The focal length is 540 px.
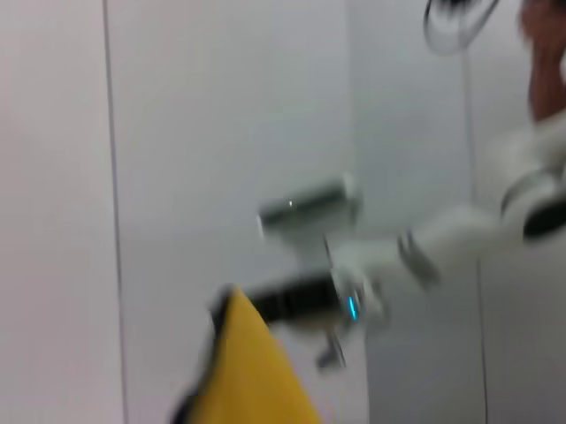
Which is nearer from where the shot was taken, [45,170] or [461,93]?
[45,170]

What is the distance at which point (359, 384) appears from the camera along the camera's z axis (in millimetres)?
790

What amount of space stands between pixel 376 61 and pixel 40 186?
3.297ft

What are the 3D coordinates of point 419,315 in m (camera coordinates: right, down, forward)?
(0.347, 0.248, 1.317)

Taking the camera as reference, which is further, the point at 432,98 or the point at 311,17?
the point at 432,98

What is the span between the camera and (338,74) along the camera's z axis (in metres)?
0.840

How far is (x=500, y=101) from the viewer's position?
1.377 metres

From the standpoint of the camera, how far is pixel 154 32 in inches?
34.00

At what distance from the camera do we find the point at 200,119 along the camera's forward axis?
84.4 centimetres

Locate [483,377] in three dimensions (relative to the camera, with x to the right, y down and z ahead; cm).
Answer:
(50.0, 39.7, 132.0)

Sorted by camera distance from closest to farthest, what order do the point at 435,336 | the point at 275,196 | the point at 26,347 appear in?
the point at 26,347
the point at 275,196
the point at 435,336

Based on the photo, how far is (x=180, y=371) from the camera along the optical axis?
31.96 inches

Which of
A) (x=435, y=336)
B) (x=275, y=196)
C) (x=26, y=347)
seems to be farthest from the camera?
(x=435, y=336)

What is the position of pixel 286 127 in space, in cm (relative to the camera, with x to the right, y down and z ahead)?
(1.5, -13.5, 83.3)

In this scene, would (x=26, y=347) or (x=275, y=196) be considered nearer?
(x=26, y=347)

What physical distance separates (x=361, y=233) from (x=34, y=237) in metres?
0.876

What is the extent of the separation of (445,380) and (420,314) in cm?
16.4

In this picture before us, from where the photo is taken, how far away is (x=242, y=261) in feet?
2.681

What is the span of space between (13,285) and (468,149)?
1.116 metres

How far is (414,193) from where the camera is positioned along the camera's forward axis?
1358 millimetres

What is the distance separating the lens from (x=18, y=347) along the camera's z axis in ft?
1.934

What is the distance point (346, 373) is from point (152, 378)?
289 mm

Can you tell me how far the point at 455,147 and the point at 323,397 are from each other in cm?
81.8
